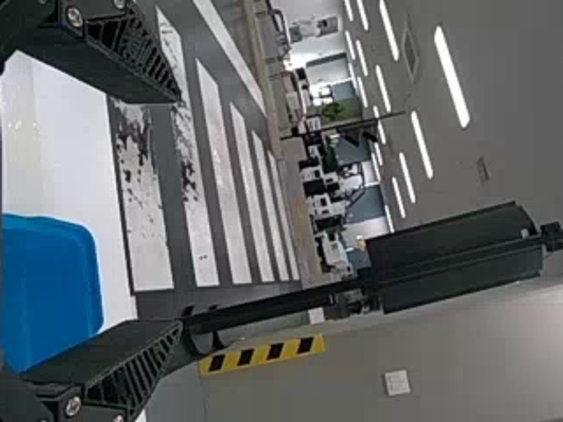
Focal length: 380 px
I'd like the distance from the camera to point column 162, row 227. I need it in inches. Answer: 94.9 in
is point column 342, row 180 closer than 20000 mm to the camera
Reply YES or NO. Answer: YES
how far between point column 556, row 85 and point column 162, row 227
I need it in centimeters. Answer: 275.3 cm
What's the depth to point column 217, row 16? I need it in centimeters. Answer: 513.0 cm
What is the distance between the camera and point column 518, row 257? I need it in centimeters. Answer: 150.8 cm
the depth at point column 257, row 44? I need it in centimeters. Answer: 726.0 cm
